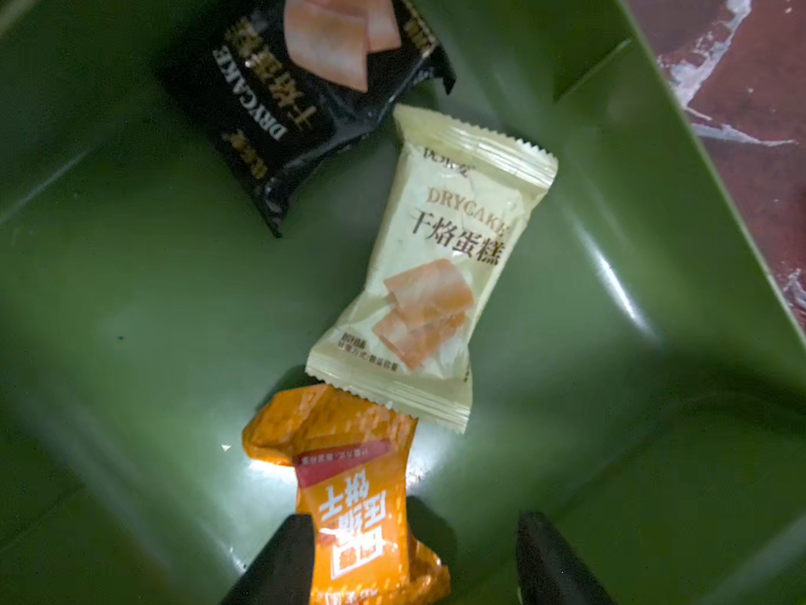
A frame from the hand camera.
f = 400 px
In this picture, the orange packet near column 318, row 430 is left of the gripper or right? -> The orange packet near column 318, row 430? left.
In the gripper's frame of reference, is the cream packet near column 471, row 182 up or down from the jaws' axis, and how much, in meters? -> It's 0.065 m up.
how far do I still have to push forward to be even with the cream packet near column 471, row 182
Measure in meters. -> 0.059 m or so.
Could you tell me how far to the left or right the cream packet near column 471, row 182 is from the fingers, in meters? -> About 0.017 m right, I think.
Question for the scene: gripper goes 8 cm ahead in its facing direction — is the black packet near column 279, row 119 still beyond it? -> no
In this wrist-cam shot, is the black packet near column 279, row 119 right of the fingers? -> no
